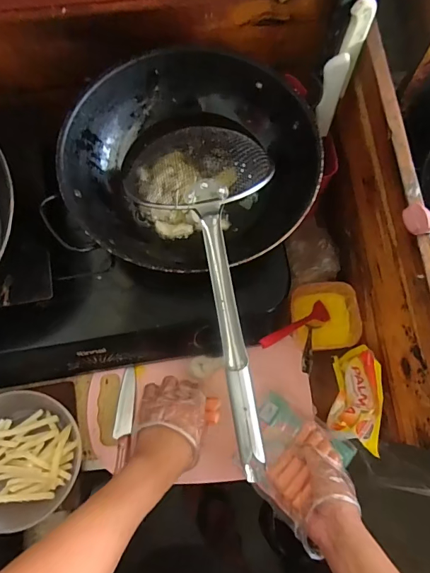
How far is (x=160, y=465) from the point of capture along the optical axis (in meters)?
0.476

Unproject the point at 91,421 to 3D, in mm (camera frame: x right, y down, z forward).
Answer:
(-188, 206, 604)

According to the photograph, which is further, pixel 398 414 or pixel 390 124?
pixel 398 414

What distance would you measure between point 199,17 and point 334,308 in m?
0.453

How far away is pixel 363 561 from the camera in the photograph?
424mm

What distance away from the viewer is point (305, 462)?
522 mm

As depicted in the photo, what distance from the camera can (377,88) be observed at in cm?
46.4

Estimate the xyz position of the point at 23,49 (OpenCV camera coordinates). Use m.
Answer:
(-0.250, -0.309, 0.518)

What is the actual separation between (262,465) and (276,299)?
251 mm

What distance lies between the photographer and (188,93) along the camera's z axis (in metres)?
0.560

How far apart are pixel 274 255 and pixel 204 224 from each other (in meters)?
0.182

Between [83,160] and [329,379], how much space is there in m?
0.481

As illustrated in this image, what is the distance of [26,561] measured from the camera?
1.144 ft

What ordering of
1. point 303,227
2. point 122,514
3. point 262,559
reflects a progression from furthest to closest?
point 262,559 → point 303,227 → point 122,514

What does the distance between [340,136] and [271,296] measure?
26.2 centimetres

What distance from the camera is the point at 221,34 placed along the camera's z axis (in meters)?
0.530

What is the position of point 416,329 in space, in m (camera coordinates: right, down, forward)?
(0.218, 0.046, 0.429)

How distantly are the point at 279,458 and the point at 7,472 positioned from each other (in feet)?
1.259

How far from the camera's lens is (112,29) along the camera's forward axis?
0.523 meters

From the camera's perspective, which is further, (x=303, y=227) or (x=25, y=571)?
(x=303, y=227)

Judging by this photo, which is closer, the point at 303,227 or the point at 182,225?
the point at 182,225

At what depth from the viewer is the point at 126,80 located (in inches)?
20.56

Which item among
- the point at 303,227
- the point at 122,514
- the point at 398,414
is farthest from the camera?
the point at 303,227
